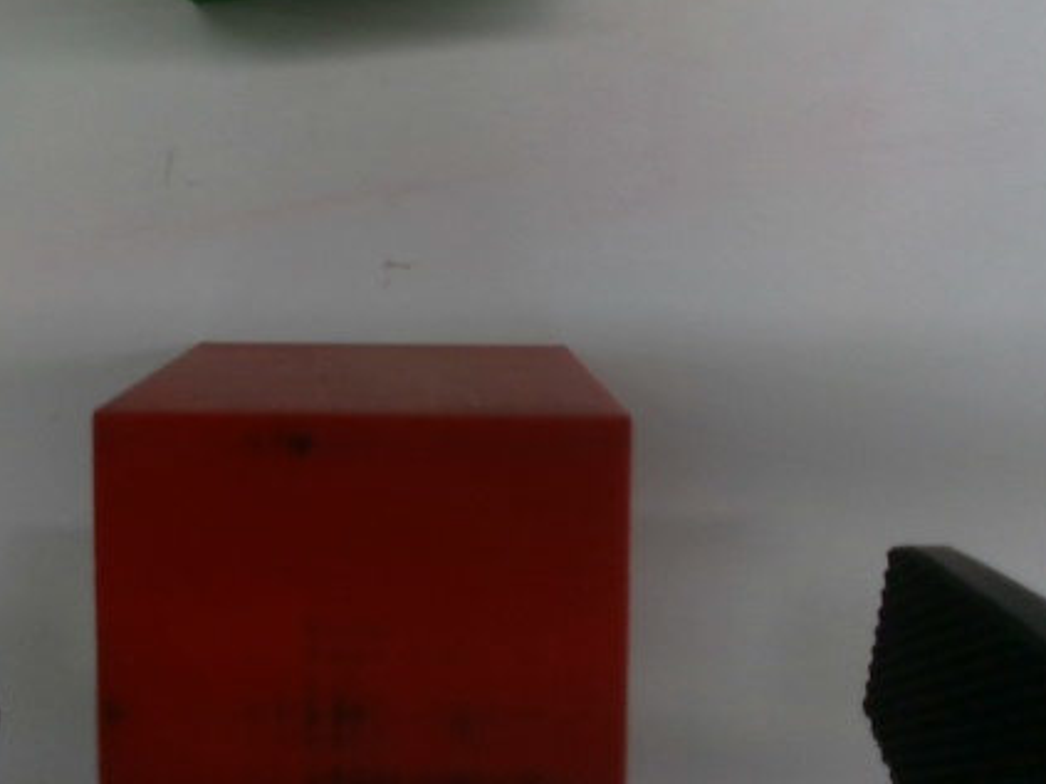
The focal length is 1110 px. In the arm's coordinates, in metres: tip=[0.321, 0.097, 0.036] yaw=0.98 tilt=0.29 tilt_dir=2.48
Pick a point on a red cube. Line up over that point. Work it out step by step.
Red cube: pixel (359, 562)
Where the gripper would land: (443, 646)
Error right in the image ≈ -0.009 m
Error up in the image ≈ 0.016 m
Image right, in the arm's axes = (cos(yaw), sin(yaw)) = (cos(0.98), sin(0.98)) = (0.557, 0.830)
Image up, in the arm's axes = (-sin(yaw), cos(yaw)) = (-0.830, 0.557)
Move = error right × image right + error up × image up = -0.009 × (0.557, 0.830) + 0.016 × (-0.830, 0.557) = (-0.018, 0.001) m
Goal = tip + move = (0.321, 0.097) + (-0.018, 0.001) = (0.303, 0.098) m
Distance to move = √((-0.018)² + 0.001²) = 0.018 m
Lined up before the move (within 0.02 m)? 0.018 < 0.02, so yes
